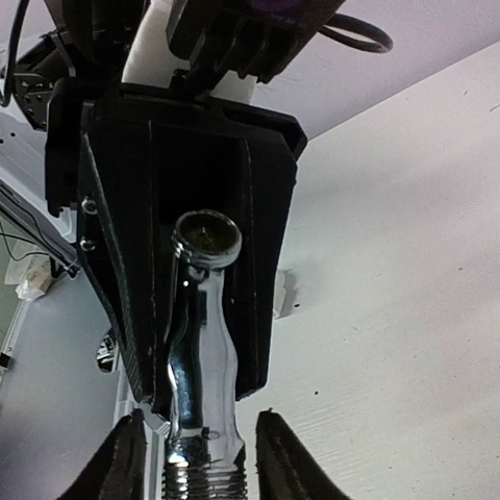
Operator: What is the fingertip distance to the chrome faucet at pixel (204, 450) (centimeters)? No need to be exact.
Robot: 3 centimeters
